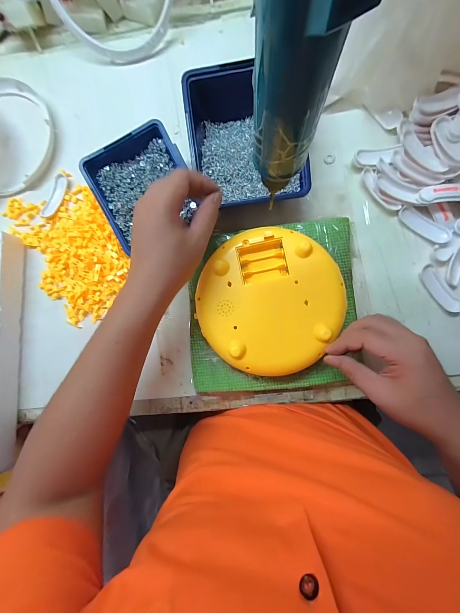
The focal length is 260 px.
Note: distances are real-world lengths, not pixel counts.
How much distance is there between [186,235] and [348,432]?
0.283m

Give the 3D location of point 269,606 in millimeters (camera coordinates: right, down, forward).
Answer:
(23, 172, 147)

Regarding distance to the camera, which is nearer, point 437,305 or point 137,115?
point 437,305

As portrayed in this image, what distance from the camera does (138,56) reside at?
401 millimetres

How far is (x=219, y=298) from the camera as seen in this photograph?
31.3cm

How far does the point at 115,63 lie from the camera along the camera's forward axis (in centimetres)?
40.6

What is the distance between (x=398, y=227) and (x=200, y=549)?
0.417 meters

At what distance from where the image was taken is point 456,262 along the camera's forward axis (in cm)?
33.8

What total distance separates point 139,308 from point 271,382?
7.78 inches

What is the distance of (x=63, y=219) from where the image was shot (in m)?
0.390

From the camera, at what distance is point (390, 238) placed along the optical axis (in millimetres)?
355

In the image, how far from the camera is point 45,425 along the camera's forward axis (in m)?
0.235

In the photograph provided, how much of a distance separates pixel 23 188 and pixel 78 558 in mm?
473

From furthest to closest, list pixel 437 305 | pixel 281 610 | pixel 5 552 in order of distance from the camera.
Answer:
pixel 437 305 > pixel 5 552 > pixel 281 610

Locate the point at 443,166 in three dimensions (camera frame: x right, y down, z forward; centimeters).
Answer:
(26.3, -17.2, 31.5)

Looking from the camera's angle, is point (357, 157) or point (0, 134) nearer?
point (357, 157)

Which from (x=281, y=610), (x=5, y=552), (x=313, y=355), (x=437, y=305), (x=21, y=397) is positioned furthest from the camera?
(x=21, y=397)

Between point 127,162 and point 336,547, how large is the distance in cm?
44.9

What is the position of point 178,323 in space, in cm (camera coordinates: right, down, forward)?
(-7.5, 2.5, 36.9)

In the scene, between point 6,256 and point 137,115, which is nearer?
point 6,256

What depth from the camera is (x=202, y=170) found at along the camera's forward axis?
13.06 inches

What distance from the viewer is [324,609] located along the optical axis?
0.137 meters

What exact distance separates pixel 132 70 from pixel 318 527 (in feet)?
2.022
